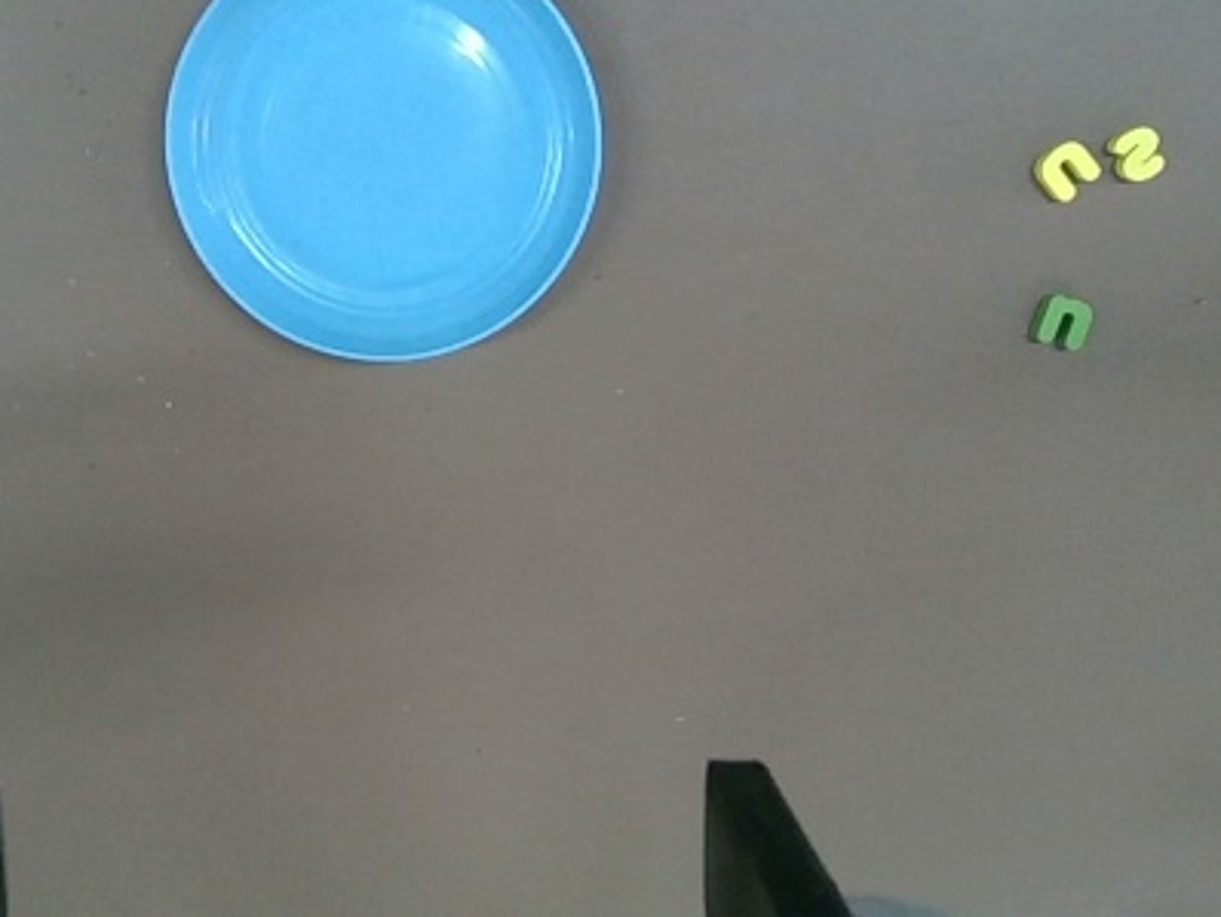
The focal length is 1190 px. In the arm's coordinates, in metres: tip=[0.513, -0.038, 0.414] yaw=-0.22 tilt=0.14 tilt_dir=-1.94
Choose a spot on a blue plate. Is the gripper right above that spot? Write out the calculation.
Blue plate: pixel (381, 108)
Where the gripper would land: (431, 283)
Error right in the image ≈ -0.021 m
Error up in the image ≈ 0.083 m
Image right, in the arm's axes = (cos(yaw), sin(yaw)) = (cos(-0.22), sin(-0.22)) = (0.976, -0.218)
Image up, in the arm's axes = (-sin(yaw), cos(yaw)) = (0.218, 0.976)
Move = error right * image right + error up * image up = -0.021 * (0.976, -0.218) + 0.083 * (0.218, 0.976) = (-0.002, 0.086) m
Target = tip + move = (0.513, -0.038) + (-0.002, 0.086) = (0.511, 0.048) m
Distance to move = sqrt((-0.002)^2 + 0.086^2) = 0.086 m
Lined up (within 0.02 m)? 0.086 >= 0.02, so no
